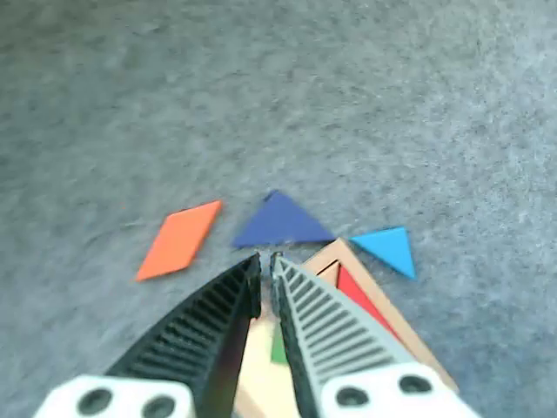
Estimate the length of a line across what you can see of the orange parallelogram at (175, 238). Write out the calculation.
Real span ≈ 2.7 cm
Edge pixels: (159, 230), (197, 250)
Apparent span = √((197 − 159)² + (250 − 230)²) = 43 px
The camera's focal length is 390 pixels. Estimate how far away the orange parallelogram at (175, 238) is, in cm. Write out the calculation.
Distance = focal length × real span / apparent span = 390 × 2.7 / 43 = 24.5 cm
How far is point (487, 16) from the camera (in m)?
0.238
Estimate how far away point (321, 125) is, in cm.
24.8
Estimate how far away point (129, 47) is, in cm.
25.3
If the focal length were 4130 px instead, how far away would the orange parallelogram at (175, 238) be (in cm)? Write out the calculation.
Distance = focal length × real span / apparent span = 4130 × 2.7 / 43 = 259.3 cm
